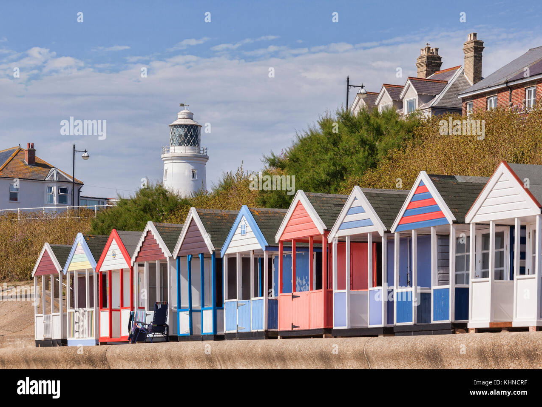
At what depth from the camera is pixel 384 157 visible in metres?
35.8

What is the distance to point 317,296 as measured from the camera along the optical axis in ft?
64.3

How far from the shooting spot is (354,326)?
61.5 feet

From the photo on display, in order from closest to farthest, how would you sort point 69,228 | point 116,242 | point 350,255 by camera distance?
1. point 350,255
2. point 116,242
3. point 69,228

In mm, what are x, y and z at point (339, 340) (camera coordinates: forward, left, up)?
(15827, -1262, -2544)

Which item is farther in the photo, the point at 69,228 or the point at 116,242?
the point at 69,228

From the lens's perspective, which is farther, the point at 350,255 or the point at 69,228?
the point at 69,228

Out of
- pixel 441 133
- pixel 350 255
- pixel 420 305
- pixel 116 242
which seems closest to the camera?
pixel 420 305

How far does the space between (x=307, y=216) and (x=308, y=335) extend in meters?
2.79

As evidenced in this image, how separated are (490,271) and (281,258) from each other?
6613mm

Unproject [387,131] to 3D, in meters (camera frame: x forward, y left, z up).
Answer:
(38.09, -5.22, 3.20)

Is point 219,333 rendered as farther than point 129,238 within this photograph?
No

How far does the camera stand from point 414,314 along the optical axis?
17.2 meters

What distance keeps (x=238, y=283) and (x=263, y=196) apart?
17329mm

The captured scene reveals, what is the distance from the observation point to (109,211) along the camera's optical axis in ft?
153

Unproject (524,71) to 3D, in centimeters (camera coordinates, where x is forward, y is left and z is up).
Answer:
(4633, -1376, 715)

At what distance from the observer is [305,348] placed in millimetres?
16718

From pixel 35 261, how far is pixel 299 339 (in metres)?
33.8

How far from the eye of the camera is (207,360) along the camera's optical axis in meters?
19.5

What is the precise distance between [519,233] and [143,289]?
15.4m

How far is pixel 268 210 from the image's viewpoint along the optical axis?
22625 mm

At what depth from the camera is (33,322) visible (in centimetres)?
3739

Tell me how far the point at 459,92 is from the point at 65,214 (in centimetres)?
2603
